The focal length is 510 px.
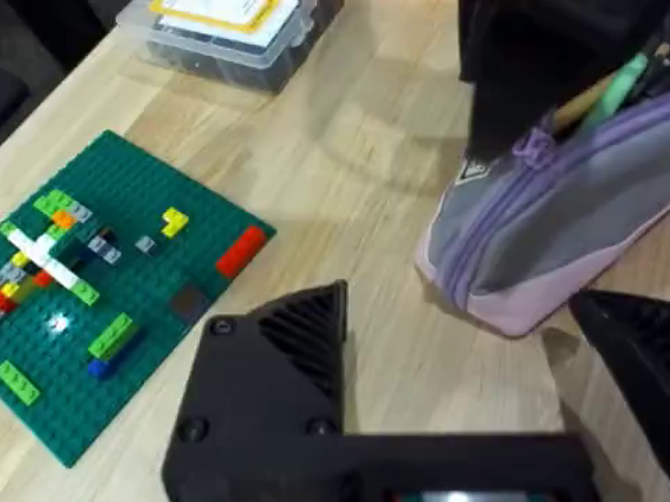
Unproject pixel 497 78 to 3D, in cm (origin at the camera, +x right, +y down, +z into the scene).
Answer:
(4.8, -5.1, 15.0)

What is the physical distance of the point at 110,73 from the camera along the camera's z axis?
409 millimetres

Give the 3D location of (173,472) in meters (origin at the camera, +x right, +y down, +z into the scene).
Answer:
(-0.039, 0.053, 0.123)

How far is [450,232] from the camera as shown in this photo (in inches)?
8.78

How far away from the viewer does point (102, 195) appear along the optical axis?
339 millimetres

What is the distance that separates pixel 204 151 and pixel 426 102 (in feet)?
0.499

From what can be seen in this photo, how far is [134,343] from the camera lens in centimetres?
27.8

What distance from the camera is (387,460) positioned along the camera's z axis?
0.373ft

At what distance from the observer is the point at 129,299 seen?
0.293 metres

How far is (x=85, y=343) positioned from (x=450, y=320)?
198 mm

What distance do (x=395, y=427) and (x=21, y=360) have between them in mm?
208

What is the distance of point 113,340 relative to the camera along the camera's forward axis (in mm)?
261

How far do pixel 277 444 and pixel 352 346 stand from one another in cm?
13.7

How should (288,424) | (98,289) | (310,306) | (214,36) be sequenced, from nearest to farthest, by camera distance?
(288,424) → (310,306) → (98,289) → (214,36)

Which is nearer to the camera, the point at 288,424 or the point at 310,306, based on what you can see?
the point at 288,424

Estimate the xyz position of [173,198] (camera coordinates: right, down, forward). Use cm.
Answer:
(-10.2, -3.3, 32.6)

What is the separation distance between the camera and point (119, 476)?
248mm

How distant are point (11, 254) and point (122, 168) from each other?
0.086m

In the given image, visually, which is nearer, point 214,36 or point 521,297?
point 521,297

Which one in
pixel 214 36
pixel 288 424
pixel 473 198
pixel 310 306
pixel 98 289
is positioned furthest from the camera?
pixel 214 36

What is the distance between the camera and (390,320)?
26.4 cm

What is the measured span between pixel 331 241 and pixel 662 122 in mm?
170

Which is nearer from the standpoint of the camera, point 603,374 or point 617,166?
point 617,166
